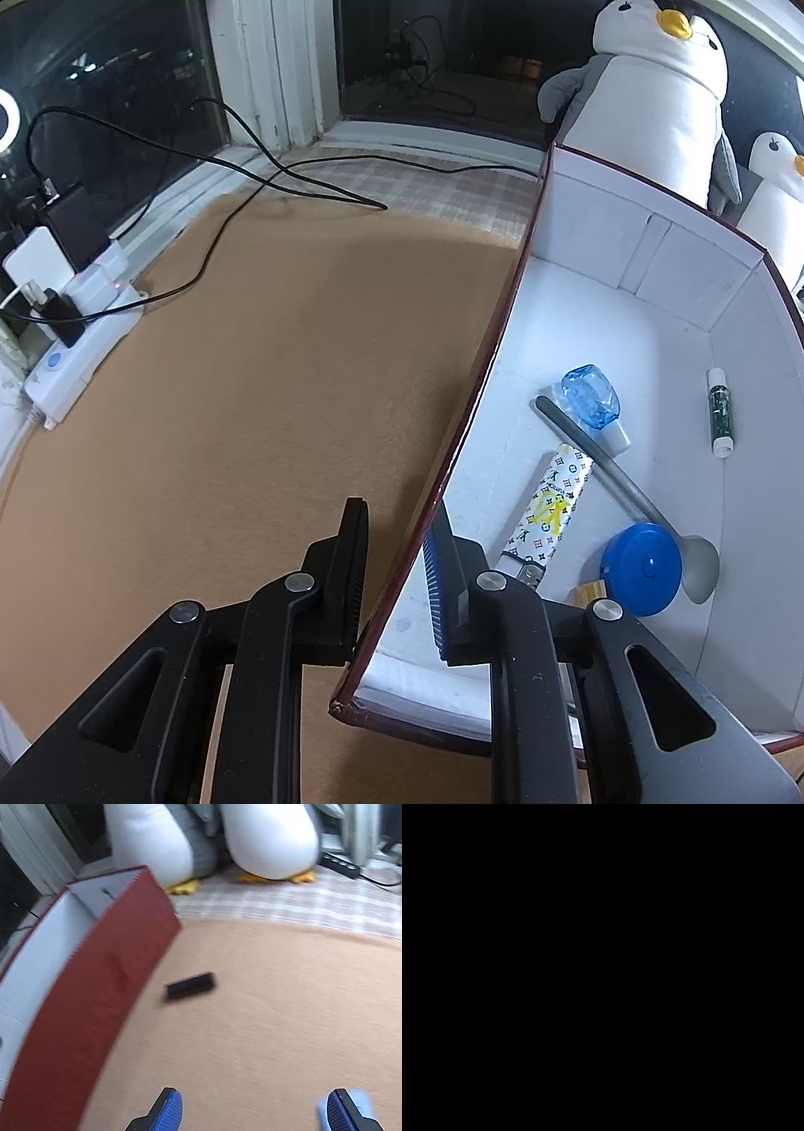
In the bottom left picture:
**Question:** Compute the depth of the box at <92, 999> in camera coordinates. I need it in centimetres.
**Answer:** The camera is 25 cm from the box at <92, 999>.

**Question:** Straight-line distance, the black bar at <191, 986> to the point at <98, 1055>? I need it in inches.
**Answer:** They're about 5 in apart.

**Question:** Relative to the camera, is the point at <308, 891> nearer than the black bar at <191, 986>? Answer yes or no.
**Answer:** no

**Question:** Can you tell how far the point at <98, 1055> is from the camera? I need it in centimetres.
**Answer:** Somewhere near 26 cm.

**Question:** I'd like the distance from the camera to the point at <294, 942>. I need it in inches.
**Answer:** It's about 11 in away.

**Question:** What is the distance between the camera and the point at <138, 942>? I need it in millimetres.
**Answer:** Close to 291 mm.

